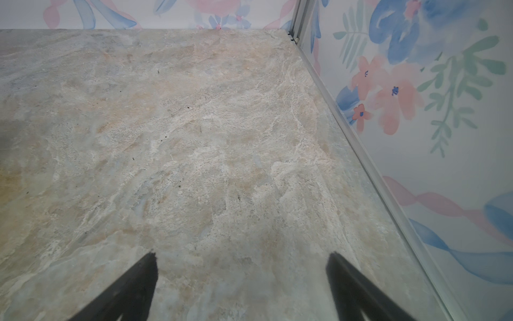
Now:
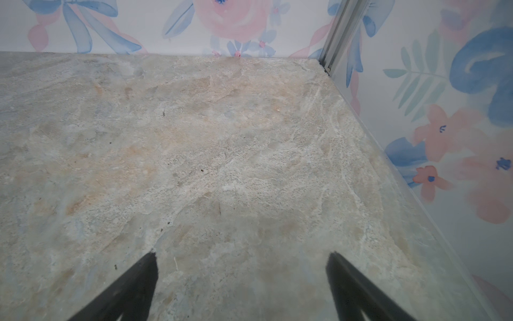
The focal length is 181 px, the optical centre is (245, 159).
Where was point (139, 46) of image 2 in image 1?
[135, 23]
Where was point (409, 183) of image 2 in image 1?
[350, 121]
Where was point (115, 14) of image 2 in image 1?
out of view
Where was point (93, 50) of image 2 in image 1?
[97, 27]
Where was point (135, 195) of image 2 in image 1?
[142, 122]
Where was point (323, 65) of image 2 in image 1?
[292, 35]
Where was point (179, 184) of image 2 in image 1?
[172, 115]
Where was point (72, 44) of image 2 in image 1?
[79, 22]
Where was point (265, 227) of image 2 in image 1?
[231, 139]
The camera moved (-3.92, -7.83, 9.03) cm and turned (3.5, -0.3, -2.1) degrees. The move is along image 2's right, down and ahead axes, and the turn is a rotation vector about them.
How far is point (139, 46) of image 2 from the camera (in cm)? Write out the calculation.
Same point in image 1: (135, 23)
Lens distortion: small, but non-square pixels can throw off triangulation
Depth by eye ~ 35.4 cm
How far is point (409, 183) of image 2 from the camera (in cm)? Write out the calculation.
Same point in image 1: (350, 121)
Lens distortion: small
Corrected for the turn = (350, 121) rotated by (-3.5, 0.3, 2.1) degrees = (351, 136)
Parallax in x = 351 - 409 = -58 px
Pixels from centre = 351 - 245 = 106 px
Depth = (focal length * move right - pixels from centre * move ahead) / parallax = (181 * (-3.92) - 106 * 9.03) / (-58) = (-709.52 - 957.18) / (-58) = -1666.7 / (-58) = 28.7 cm
